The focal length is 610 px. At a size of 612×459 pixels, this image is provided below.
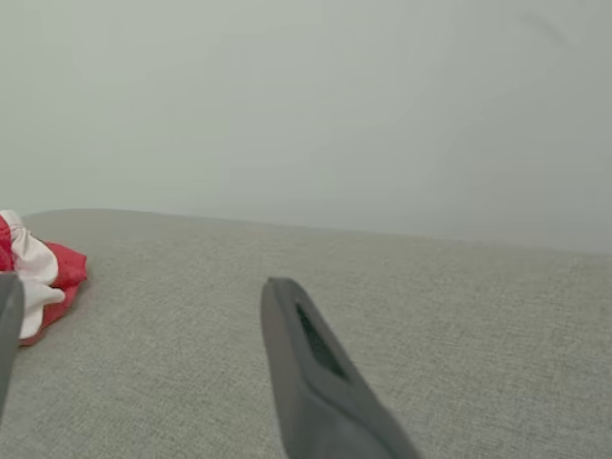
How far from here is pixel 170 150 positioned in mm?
820

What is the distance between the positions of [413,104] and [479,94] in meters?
0.061

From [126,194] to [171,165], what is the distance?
0.392ft

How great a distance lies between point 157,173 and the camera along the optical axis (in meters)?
0.855

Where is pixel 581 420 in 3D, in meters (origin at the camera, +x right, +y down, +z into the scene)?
(0.103, 0.073, 0.270)

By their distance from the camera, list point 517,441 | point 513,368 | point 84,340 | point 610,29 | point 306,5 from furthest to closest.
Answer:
point 306,5, point 610,29, point 84,340, point 513,368, point 517,441

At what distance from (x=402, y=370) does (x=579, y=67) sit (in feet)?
1.250

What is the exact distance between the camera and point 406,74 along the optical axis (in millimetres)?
633

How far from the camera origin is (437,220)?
0.700 m

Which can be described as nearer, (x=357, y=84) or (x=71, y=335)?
(x=71, y=335)

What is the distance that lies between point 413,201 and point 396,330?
389 millimetres

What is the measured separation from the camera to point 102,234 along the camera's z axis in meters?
0.486

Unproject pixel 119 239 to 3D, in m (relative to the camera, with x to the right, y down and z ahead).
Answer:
(-0.147, 0.009, 0.470)

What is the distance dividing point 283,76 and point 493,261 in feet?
1.230

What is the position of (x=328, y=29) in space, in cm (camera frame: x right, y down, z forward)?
(2.1, -20.4, 63.9)

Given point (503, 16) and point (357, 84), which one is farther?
point (357, 84)

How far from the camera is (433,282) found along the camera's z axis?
37.2 centimetres

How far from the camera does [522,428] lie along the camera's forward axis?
0.266 m

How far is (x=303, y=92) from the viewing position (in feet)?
2.263

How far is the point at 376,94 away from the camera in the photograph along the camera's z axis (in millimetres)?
658

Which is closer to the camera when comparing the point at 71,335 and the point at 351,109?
the point at 71,335

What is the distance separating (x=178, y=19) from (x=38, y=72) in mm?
292

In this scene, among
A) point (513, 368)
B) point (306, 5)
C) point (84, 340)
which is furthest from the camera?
point (306, 5)
